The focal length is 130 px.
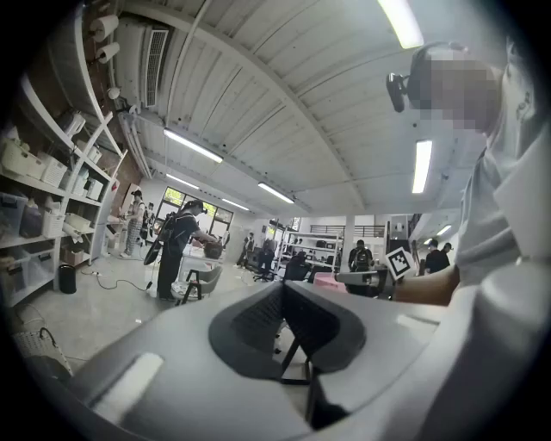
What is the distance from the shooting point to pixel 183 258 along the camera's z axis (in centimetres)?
152.8

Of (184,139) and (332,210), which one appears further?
(332,210)

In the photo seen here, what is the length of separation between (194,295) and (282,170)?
279.8 centimetres

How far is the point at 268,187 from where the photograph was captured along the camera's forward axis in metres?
3.01

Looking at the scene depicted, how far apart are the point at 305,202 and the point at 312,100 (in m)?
3.29

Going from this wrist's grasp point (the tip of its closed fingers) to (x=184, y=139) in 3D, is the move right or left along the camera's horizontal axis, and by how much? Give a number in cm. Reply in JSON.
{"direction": "left", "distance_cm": 159.4}

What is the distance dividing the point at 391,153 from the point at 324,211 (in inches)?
116.71

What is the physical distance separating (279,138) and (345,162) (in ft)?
4.14

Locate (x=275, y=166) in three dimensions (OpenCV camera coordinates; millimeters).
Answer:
(-33, -1178, 2777)

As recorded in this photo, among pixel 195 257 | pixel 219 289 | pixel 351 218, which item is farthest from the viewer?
pixel 351 218

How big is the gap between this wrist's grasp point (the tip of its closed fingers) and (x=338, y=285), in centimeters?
100.5

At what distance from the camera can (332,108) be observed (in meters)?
1.26

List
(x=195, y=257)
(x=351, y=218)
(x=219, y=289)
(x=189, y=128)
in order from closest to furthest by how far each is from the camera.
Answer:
(x=195, y=257) < (x=189, y=128) < (x=219, y=289) < (x=351, y=218)

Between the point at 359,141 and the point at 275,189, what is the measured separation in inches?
80.98

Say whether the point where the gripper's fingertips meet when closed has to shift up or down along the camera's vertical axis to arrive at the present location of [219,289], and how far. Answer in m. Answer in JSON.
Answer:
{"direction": "down", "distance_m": 1.489}

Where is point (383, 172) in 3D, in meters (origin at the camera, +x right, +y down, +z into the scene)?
(2.039, -0.899, 2.012)

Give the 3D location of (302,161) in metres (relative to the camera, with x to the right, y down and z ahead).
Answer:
(0.497, -1.146, 2.419)

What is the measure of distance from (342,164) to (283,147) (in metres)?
1.08

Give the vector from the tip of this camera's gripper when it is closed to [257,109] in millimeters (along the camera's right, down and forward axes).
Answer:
(-285, -1605, 1397)

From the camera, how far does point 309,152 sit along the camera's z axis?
2.15 meters

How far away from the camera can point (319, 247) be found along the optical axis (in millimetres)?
3597

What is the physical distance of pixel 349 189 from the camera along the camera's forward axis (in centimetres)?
289.9

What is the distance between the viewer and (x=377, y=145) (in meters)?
1.52

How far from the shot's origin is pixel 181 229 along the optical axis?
150.4 centimetres

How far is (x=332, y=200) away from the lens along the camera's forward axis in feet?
12.11

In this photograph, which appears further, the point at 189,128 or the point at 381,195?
the point at 381,195

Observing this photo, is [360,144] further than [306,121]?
Yes
